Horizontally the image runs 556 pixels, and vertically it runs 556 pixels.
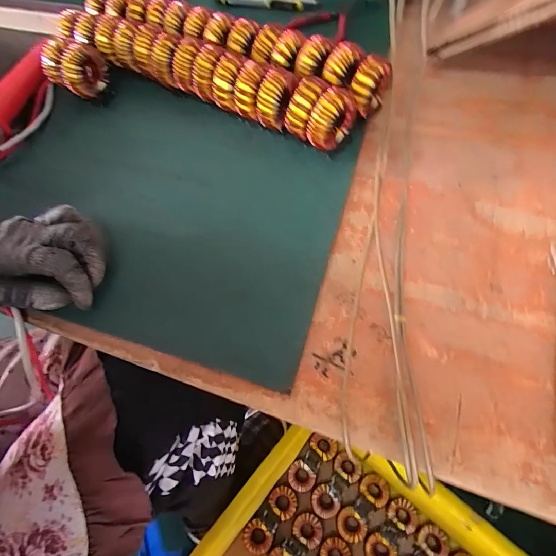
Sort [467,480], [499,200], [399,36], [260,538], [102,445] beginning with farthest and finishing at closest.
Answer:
1. [260,538]
2. [399,36]
3. [499,200]
4. [102,445]
5. [467,480]

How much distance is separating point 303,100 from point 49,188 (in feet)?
0.853

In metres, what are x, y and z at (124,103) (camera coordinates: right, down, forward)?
(-0.180, -0.204, 0.402)

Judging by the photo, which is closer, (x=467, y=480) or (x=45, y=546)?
(x=467, y=480)

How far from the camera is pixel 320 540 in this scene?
53.9 centimetres

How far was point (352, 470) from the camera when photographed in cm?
58.3

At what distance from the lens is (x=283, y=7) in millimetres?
460

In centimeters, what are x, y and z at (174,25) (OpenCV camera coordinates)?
(-11.4, -27.8, 37.9)

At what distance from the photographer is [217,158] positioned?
0.345 meters

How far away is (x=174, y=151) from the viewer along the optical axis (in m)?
0.362

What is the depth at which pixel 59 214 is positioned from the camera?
0.284m

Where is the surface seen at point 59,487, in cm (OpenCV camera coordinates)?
(-16.4, 15.8, 25.9)

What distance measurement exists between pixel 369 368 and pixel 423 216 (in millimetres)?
144

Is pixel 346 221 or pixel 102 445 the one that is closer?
pixel 102 445

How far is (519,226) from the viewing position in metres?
0.289

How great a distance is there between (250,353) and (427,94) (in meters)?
0.321

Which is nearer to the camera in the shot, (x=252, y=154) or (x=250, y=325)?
(x=250, y=325)

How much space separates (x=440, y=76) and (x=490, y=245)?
0.214 meters

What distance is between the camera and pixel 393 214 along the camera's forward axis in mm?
302

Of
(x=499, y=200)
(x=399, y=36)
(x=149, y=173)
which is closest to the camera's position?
(x=499, y=200)

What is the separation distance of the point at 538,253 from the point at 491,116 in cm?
15.9

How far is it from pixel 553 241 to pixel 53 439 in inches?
16.79

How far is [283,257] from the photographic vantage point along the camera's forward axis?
0.952 feet
